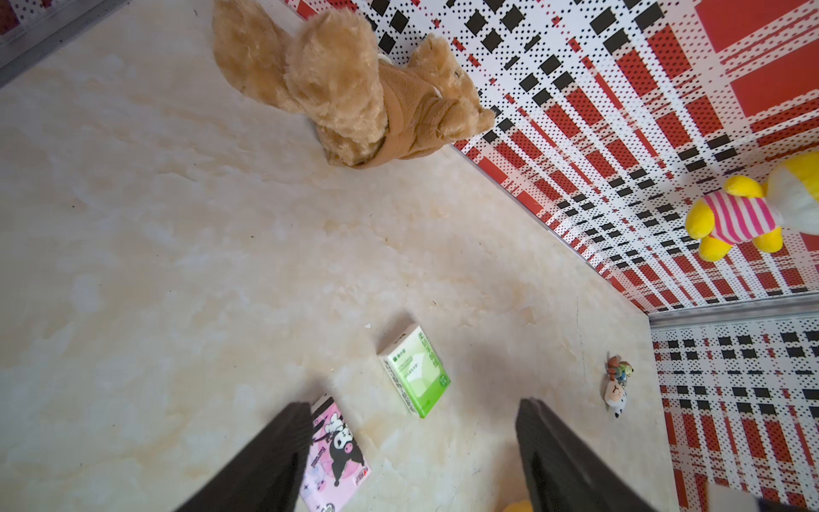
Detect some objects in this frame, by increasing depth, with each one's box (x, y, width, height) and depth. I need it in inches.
- pink tissue pack: [300, 395, 71, 117]; 9.3 in
- brown plush toy: [213, 0, 281, 168]; 9.4 in
- green and white box: [379, 323, 71, 95]; 11.8 in
- yellow object: [723, 176, 42, 22]; 16.0 in
- yellow object: [685, 199, 30, 40]; 17.4 in
- yellow object: [699, 236, 34, 26]; 18.0 in
- small figurine: [604, 380, 23, 38]; 21.3 in
- small figurine: [607, 356, 26, 30]; 23.0 in

